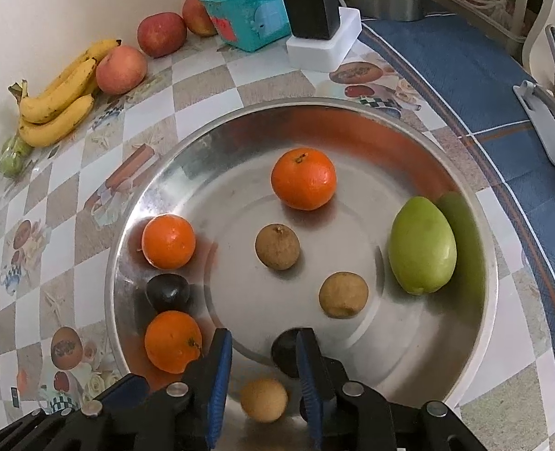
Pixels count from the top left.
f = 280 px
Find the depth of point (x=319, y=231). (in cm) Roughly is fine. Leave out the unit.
18

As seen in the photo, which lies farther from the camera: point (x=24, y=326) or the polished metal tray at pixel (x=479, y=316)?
point (x=24, y=326)

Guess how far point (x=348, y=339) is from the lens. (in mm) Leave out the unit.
147

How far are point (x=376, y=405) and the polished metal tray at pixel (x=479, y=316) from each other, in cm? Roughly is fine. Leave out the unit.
9

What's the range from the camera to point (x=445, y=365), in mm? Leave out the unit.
112

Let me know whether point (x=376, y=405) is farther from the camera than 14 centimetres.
no

